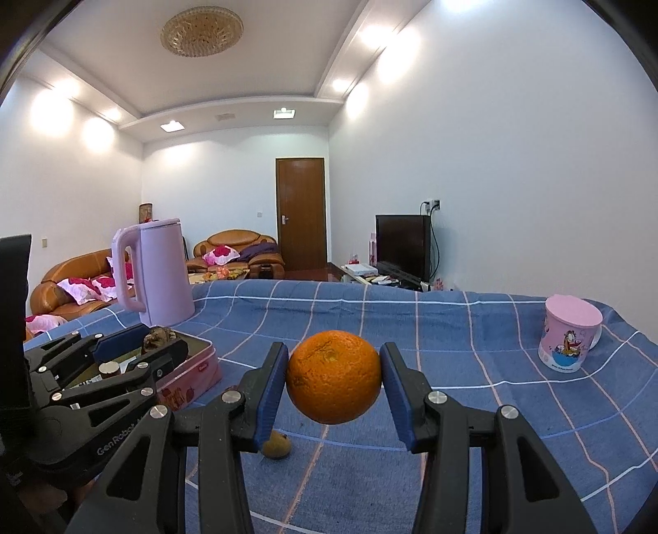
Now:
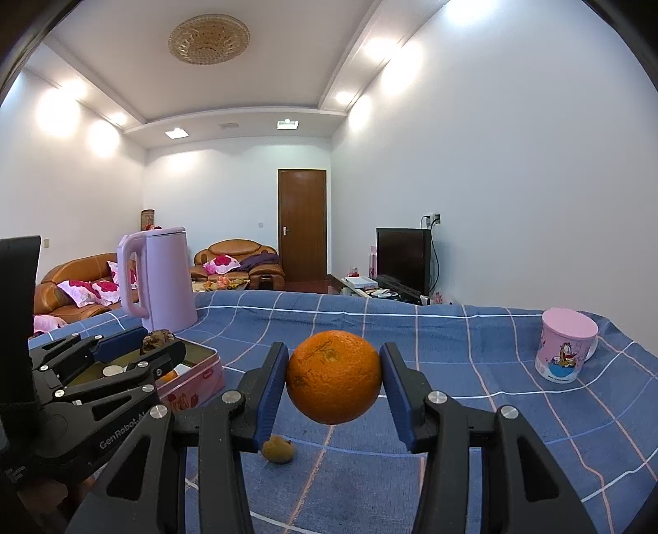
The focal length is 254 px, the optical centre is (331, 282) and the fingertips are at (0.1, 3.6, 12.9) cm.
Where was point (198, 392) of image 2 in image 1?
[193, 385]
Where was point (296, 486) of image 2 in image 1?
[292, 483]
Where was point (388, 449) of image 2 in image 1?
[388, 443]
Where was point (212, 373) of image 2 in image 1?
[207, 365]
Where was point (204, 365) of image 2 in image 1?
[199, 357]
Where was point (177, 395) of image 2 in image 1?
[172, 389]
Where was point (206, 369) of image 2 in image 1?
[201, 362]
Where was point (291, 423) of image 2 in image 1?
[288, 416]
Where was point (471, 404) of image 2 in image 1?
[472, 401]
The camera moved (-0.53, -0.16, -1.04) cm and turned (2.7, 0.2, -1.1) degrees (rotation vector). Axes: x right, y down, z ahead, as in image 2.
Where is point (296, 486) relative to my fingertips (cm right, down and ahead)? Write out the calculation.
Match in image 1: (292, 483)
Lens distortion: too large to triangulate
Depth by eye: about 15.1 cm
Right of the camera: about -2.8 cm
Down from the camera: about 16.3 cm
From the fingertips = (right, down, depth) - fingertips = (-2.8, 16.3, 15.1) - (0.1, 3.6, 12.9) = (-2.9, 12.7, 2.2) cm
Is that point where the fingertips would close? no
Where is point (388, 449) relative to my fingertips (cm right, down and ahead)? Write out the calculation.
Match in image 1: (388, 443)
Lens distortion: too large to triangulate
Depth by eye: about 19.1 cm
Right of the camera: about 5.2 cm
Down from the camera: about 15.4 cm
From the fingertips = (right, down, depth) - fingertips = (5.2, 15.4, 19.1) - (0.1, 3.6, 12.9) = (5.1, 11.8, 6.2) cm
Is that point where the fingertips would close? no
